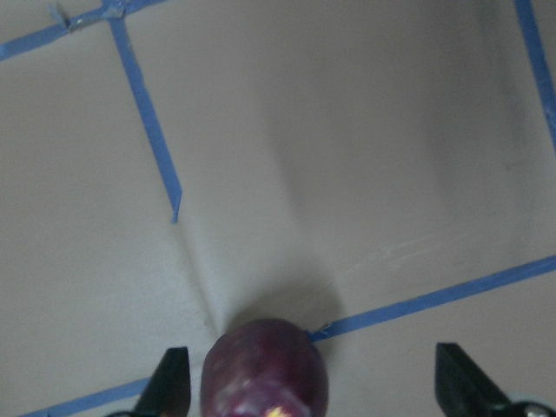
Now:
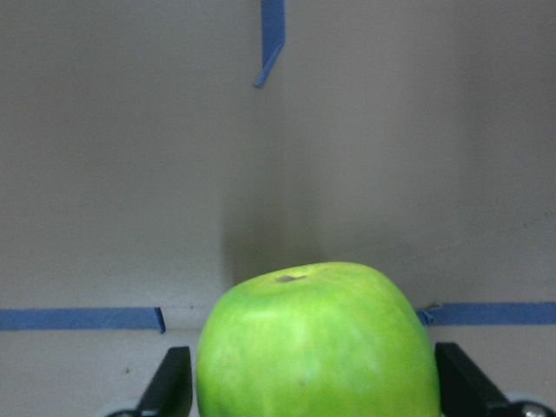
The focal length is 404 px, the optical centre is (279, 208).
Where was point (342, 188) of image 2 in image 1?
[247, 270]
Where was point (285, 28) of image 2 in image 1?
[179, 182]
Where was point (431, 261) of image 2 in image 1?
[315, 299]
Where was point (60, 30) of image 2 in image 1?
[38, 222]
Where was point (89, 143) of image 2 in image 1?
[79, 287]
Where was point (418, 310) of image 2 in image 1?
[317, 331]
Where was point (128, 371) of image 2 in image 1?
out of view
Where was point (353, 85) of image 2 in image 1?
[233, 205]
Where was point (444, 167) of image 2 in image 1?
[305, 239]
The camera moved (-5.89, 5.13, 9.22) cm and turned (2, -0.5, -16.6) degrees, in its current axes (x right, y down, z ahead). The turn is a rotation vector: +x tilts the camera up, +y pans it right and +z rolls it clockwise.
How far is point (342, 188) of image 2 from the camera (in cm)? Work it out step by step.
In image 1: (247, 270)
Lens distortion: small
Corrected for the turn = (247, 270) rotated by (-2, 0.5, 16.6) degrees = (232, 273)
Disparity in x = 232 - 342 = -110 px
Pixels from centre = 232 - 279 = -47 px
Depth = (focal length * move right - pixels from centre * move ahead) / disparity = (404 * (-5.89) - (-47) * 9.22) / (-110) = (-2379.56 - (-433.34)) / (-110) = -1946.22 / (-110) = 17.7 cm
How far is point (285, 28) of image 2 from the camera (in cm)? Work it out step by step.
In image 1: (179, 182)
Lens distortion: small
Corrected for the turn = (179, 182) rotated by (-2, 0.5, 16.6) degrees = (192, 169)
Disparity in y = 169 - 28 = 141 px
Pixels from centre = 169 - 208 = -39 px
Depth = (focal length * move down - pixels from centre * move ahead) / disparity = (404 * 5.13 - (-39) * 9.22) / 141 = (2072.52 - (-359.58)) / 141 = 2432.1 / 141 = 17.2 cm
